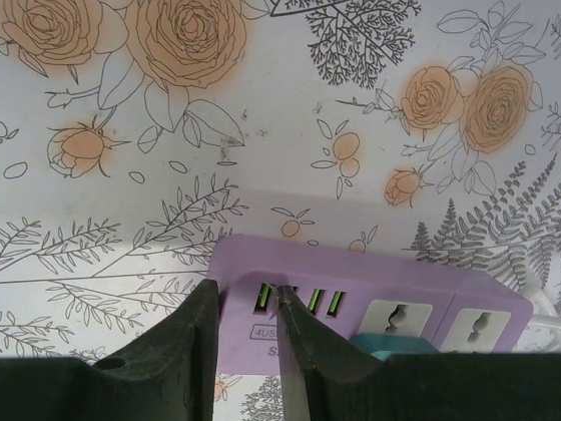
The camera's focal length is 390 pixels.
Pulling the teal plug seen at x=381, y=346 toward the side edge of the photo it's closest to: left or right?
Right
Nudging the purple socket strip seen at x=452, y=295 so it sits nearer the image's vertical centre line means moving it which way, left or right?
Left
